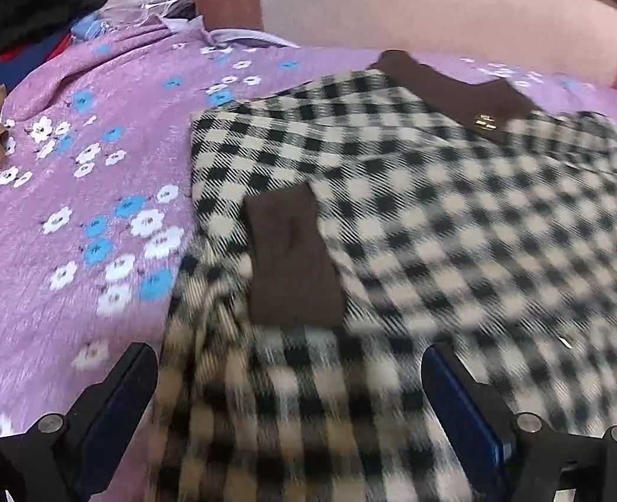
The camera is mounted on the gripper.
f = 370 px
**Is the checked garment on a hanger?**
No, it is lying on a purple floral sheet.

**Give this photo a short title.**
Checked garment on floral sheet

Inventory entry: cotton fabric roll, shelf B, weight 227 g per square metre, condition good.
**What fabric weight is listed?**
The listed weight is 227 g per square metre.

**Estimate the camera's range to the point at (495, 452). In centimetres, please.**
6.5

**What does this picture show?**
A black and cream checked garment with dark brown trim lies on a purple floral sheet, with two dark gripper fingers in the foreground.

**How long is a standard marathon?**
About 42.2 kilometres

